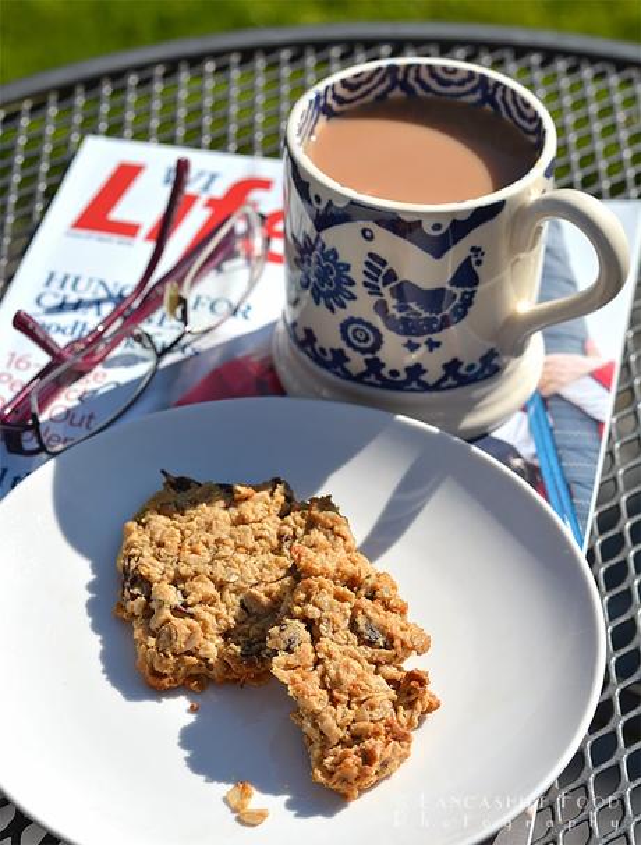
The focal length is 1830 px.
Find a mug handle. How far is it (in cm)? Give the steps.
Position in the image: (601, 244)
Opposite edges: (520, 354), (595, 199)
Span in pixels = √((595 − 520)² + (354 − 199)²) = 172 px
True span ≈ 5.4 cm
Distance = focal length × true span / span in pixels = 1830 × 5.4 / 172 = 57.5 cm
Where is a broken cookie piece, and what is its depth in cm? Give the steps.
Position in the image: (349, 659)
Opposite edges: (323, 508), (368, 787)
Span in pixels = √((368 − 323)² + (787 − 508)²) = 283 px
True span ≈ 8.1 cm
Distance = focal length × true span / span in pixels = 1830 × 8.1 / 283 = 52.4 cm
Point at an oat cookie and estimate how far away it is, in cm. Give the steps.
Position in the image: (277, 617)
Opposite edges: (141, 508), (411, 728)
Span in pixels = √((411 − 141)² + (728 − 508)²) = 348 px
True span ≈ 10.3 cm
Distance = focal length × true span / span in pixels = 1830 × 10.3 / 348 = 54.2 cm
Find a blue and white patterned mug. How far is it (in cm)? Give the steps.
Position in the image: (428, 265)
Opposite edges: (414, 415), (445, 59)
Span in pixels = √((445 − 414)² + (415 − 59)²) = 357 px
True span ≈ 11.7 cm
Distance = focal length × true span / span in pixels = 1830 × 11.7 / 357 = 60.0 cm
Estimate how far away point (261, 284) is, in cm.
69.2
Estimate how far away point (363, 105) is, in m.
0.63
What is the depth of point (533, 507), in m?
0.57
